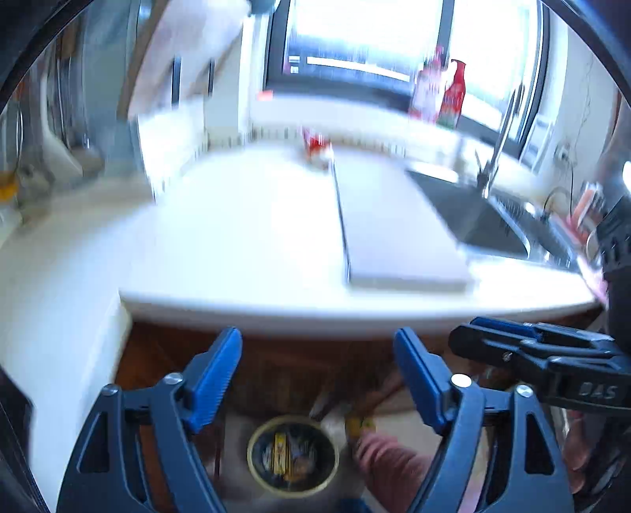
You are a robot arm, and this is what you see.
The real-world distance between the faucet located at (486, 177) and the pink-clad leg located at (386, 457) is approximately 823 mm.
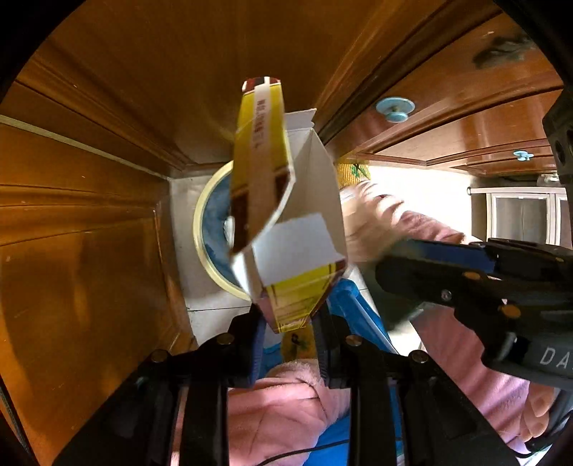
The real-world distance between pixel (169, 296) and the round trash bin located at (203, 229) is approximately 204 mm.
